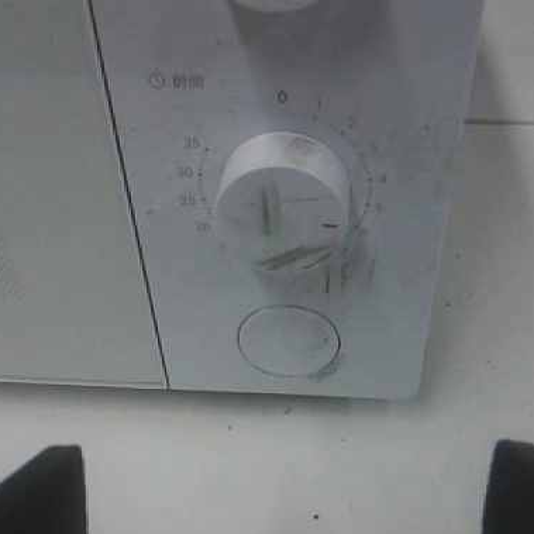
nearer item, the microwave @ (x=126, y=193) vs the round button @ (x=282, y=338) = microwave
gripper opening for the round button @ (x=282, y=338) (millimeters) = 35
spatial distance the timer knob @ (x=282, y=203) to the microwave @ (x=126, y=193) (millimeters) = 52
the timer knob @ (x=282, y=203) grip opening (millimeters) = 35
